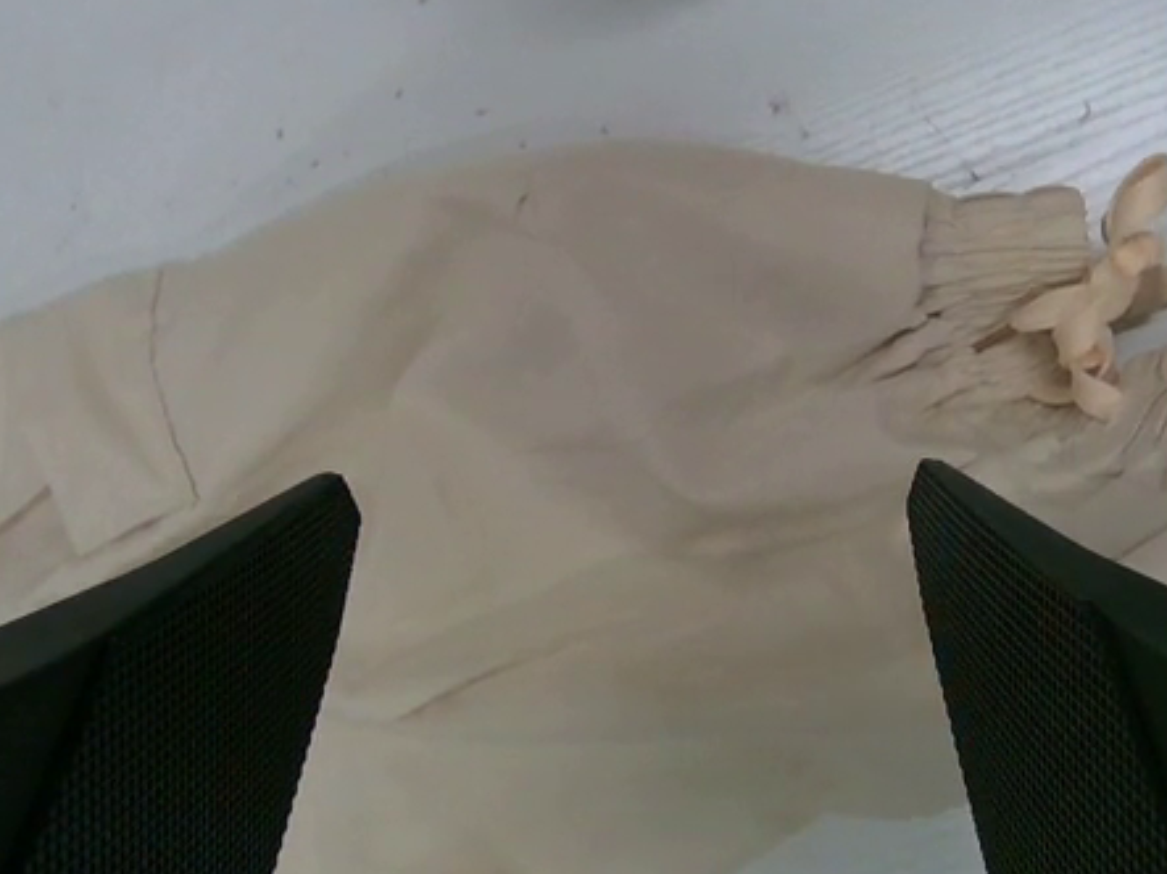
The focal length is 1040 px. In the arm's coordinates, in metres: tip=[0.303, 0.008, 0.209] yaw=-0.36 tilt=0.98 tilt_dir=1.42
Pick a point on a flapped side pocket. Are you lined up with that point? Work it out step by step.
Flapped side pocket: at (93, 427)
Going straight down, the gripper lands at: (803, 465)
Error right in the image: about -0.264 m
Error up in the image: about 0.014 m
Image right, in the arm's axes = (cos(yaw), sin(yaw)) = (cos(-0.36), sin(-0.36)) = (0.936, -0.352)
Image up, in the arm's axes = (-sin(yaw), cos(yaw)) = (0.352, 0.936)
Move = error right * image right + error up * image up = -0.264 * (0.936, -0.352) + 0.014 * (0.352, 0.936) = (-0.242, 0.106) m
Goal = tip + move = (0.303, 0.008) + (-0.242, 0.106) = (0.061, 0.114) m
Length of the move = sqrt((-0.242)^2 + 0.106^2) = 0.264 m
Lined up (within 0.02 m)? 0.264 >= 0.02, so no
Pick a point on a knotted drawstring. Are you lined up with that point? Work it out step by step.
Knotted drawstring: at (1094, 296)
Going straight down, the gripper lands at: (803, 465)
Error right in the image: about 0.075 m
Error up in the image: about 0.041 m
Image right, in the arm's axes = (cos(yaw), sin(yaw)) = (cos(-0.36), sin(-0.36)) = (0.936, -0.352)
Image up, in the arm's axes = (-sin(yaw), cos(yaw)) = (0.352, 0.936)
Move = error right * image right + error up * image up = 0.075 * (0.936, -0.352) + 0.041 * (0.352, 0.936) = (0.085, 0.012) m
Goal = tip + move = (0.303, 0.008) + (0.085, 0.012) = (0.388, 0.020) m
Length of the move = sqrt(0.085^2 + 0.012^2) = 0.086 m
Lined up (within 0.02 m)? 0.086 >= 0.02, so no
